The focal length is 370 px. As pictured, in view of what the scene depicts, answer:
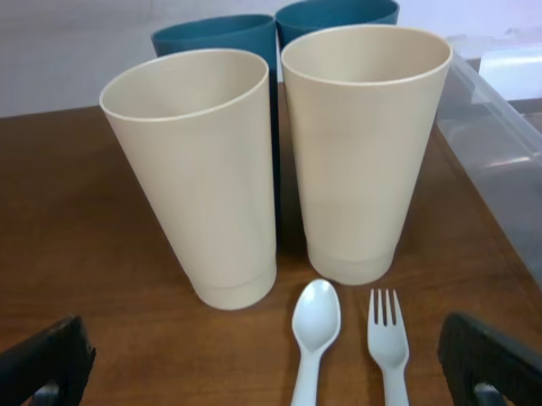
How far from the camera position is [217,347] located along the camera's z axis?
0.26m

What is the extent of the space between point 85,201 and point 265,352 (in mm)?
276

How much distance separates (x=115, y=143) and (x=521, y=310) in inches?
19.07

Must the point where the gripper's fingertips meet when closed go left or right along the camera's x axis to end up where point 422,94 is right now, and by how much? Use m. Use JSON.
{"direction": "right", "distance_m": 0.075}

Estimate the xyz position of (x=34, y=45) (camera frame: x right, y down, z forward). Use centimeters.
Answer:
(-36.1, -24.0, 55.2)

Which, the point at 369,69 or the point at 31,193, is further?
the point at 31,193

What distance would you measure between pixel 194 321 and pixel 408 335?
0.499 feet

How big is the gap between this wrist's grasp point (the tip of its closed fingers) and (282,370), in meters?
0.16

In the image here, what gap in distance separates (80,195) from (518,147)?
1.373ft

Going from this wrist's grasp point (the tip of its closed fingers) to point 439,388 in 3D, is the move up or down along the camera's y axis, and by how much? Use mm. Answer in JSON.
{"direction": "down", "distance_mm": 78}

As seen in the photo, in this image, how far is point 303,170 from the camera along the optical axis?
0.23 metres

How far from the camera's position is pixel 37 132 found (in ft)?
1.82

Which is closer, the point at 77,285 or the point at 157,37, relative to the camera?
the point at 157,37

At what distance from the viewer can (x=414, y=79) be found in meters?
0.17

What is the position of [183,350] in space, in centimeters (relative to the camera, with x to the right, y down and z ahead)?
(-6.2, 10.4, 25.6)

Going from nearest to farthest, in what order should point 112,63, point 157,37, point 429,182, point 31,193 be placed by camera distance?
point 157,37 → point 429,182 → point 31,193 → point 112,63

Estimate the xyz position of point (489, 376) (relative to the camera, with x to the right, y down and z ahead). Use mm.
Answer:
(46, 36, 76)

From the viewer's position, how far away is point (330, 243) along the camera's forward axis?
0.846 ft

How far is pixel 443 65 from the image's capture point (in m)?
0.17

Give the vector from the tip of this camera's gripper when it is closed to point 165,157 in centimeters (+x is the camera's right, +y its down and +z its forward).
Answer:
(-4.9, -5.6, 8.1)

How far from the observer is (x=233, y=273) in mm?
247

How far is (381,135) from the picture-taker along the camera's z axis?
7.43 inches

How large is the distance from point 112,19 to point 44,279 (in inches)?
15.74

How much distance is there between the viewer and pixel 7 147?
528 mm

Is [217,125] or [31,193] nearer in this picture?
[217,125]

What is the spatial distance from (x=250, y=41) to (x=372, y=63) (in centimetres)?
8.1

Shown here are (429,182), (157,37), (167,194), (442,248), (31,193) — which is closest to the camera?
(167,194)
